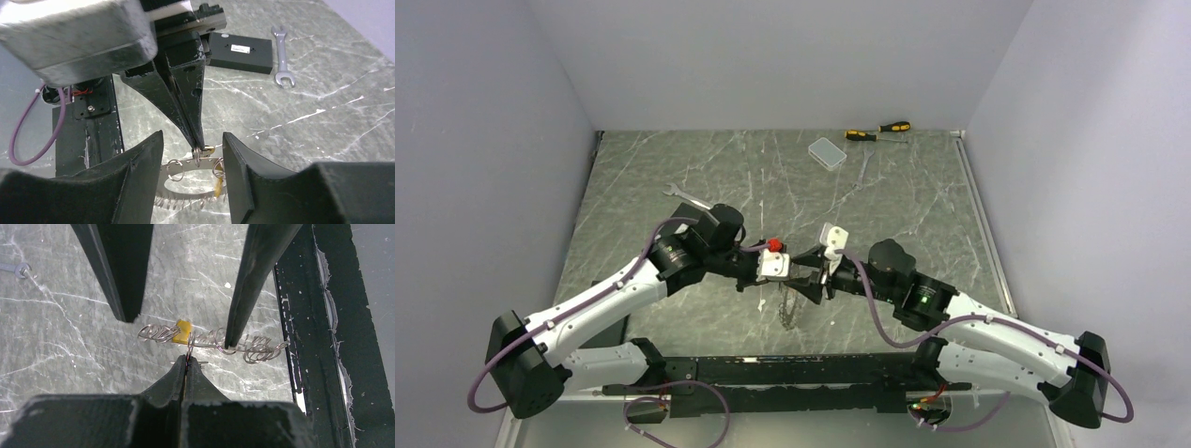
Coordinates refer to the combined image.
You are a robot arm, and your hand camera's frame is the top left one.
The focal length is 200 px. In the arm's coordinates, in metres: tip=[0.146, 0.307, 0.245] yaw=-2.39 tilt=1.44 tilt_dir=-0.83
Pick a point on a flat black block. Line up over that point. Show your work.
Flat black block: pixel (240, 46)
Going straight down, the gripper lands at: (195, 196)
Offset right in the image ≈ 0.108 m
Offset up in the image ≈ 0.345 m
Image right, in the arm's axes = (cos(yaw), sin(yaw)) = (cos(-2.39), sin(-2.39)) = (-0.731, -0.683)
Image up, in the arm's axes = (-sin(yaw), cos(yaw)) = (0.683, -0.731)
Move = offset right * image right + offset up * image up = 0.108 * (-0.731, -0.683) + 0.345 * (0.683, -0.731) = (0.157, -0.326) m
New position = tip + move = (0.146, 0.307) + (0.157, -0.326) = (0.303, -0.019) m
Distance to move = sqrt(0.157^2 + (-0.326)^2) = 0.362 m
Lined up before the move (within 0.02 m)? 0.362 >= 0.02, so no
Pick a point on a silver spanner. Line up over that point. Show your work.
Silver spanner: pixel (280, 69)
Going straight down, the gripper lands at: (195, 196)
Offset right in the image ≈ 0.208 m
Offset up in the image ≈ 0.289 m
Image right, in the arm's axes = (cos(yaw), sin(yaw)) = (cos(-2.39), sin(-2.39)) = (-0.731, -0.683)
Image up, in the arm's axes = (-sin(yaw), cos(yaw)) = (0.683, -0.731)
Move = offset right * image right + offset up * image up = 0.208 * (-0.731, -0.683) + 0.289 * (0.683, -0.731) = (0.045, -0.353) m
New position = tip + move = (0.146, 0.307) + (0.045, -0.353) = (0.191, -0.046) m
Distance to move = sqrt(0.045^2 + (-0.353)^2) = 0.356 m
Lined up before the move (within 0.02 m)? 0.356 >= 0.02, so no
